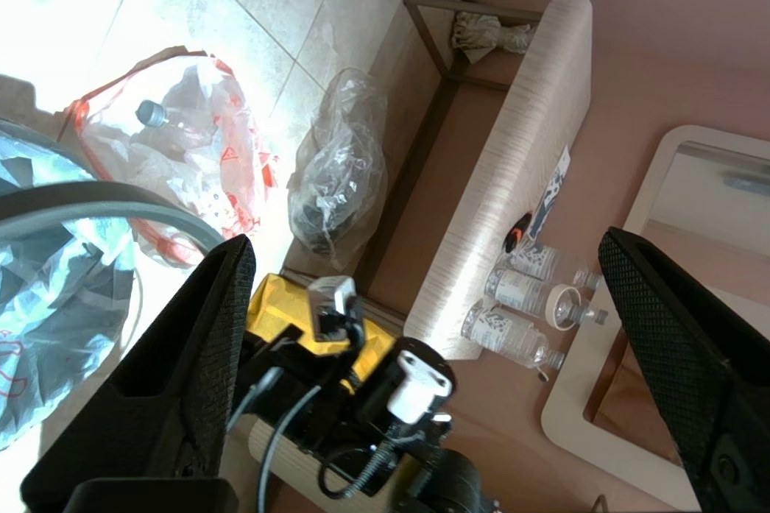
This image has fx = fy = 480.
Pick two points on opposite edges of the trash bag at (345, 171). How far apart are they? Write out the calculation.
Real size ≈ 35.9 cm
Opposite edges: (314, 252), (379, 88)
Size in the image = √((379 − 314)² + (252 − 88)²) = 176 px
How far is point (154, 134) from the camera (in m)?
0.601
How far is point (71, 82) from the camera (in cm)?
54.2
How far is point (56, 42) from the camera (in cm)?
51.6
